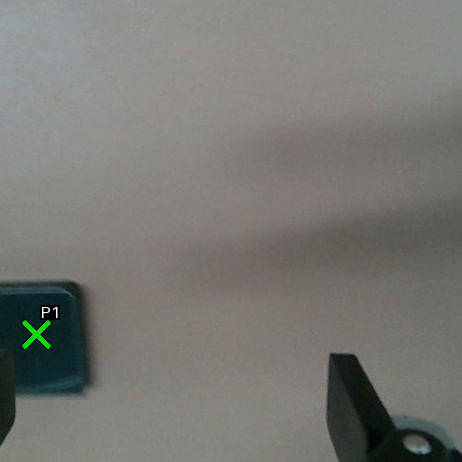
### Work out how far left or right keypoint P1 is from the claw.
About 4.4in left, I think.

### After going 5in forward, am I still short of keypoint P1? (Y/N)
Y

